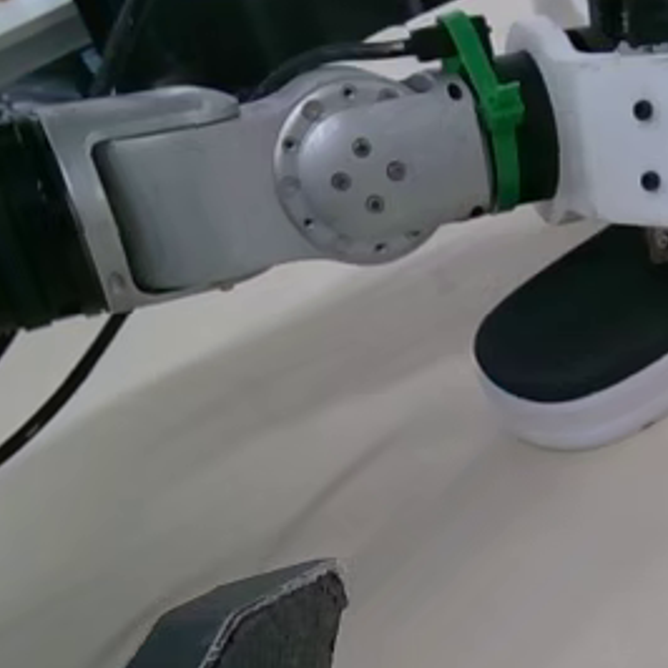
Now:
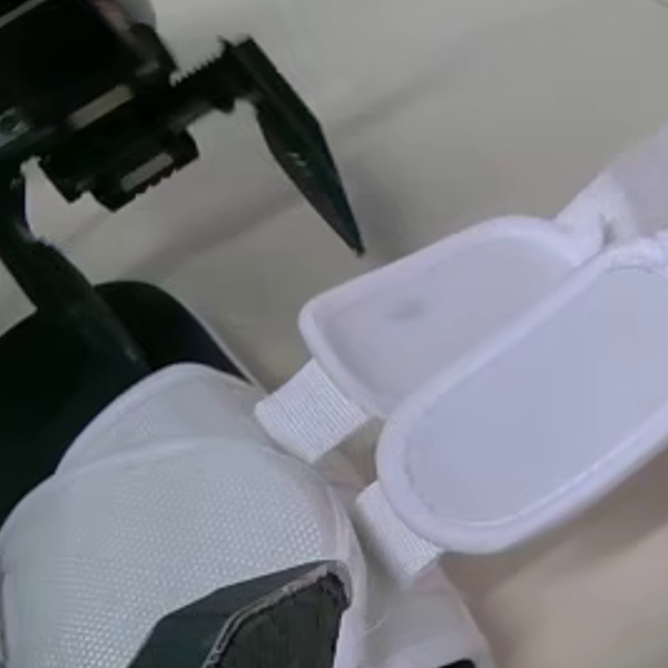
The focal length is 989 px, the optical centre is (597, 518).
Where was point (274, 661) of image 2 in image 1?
on the gripper
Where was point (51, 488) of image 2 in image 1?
out of view
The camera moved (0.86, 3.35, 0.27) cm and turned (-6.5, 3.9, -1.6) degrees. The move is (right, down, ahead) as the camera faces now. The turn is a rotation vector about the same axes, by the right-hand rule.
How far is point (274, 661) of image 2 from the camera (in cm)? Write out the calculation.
Same point in image 1: it moves with the camera, so can't triangulate
Depth by eye ≈ 8.2 cm
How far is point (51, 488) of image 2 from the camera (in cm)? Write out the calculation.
Same point in image 1: out of view, so can't triangulate
Depth by eye ≈ 22.4 cm
